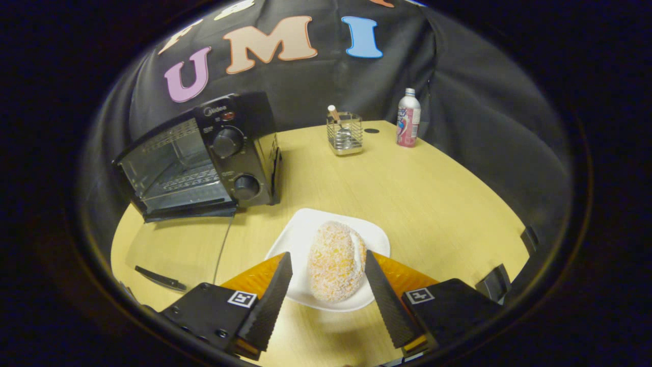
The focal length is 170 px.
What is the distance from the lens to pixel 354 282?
0.13 meters

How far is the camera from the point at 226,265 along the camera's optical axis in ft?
0.56

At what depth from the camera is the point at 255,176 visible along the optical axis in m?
0.21

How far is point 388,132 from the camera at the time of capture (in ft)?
1.70

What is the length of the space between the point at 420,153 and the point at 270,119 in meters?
0.38

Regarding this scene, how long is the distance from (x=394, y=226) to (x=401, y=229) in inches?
0.41

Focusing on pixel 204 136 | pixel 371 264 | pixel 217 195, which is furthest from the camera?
pixel 217 195

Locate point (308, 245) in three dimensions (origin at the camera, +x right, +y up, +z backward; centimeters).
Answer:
(-2.7, -7.9, -19.5)

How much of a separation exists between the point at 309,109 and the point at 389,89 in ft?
1.15

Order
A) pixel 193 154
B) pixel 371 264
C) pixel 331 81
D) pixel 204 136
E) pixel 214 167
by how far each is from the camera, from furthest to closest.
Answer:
1. pixel 331 81
2. pixel 193 154
3. pixel 214 167
4. pixel 204 136
5. pixel 371 264

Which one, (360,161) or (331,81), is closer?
(360,161)

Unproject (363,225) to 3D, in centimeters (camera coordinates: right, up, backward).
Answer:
(4.5, -5.2, -21.2)

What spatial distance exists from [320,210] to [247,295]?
19.4 cm

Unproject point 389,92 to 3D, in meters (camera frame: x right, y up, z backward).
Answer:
(0.254, 0.476, -0.555)

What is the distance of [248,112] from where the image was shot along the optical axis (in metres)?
0.16

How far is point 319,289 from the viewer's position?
0.13 meters

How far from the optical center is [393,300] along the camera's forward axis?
0.213 ft

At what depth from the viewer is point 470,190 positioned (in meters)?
0.26

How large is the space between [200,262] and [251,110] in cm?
25.7

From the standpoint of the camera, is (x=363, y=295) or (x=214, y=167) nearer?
(x=363, y=295)

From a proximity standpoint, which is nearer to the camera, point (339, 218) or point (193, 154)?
point (339, 218)

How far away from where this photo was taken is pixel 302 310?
129 mm

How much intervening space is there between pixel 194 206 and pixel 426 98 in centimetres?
97.5
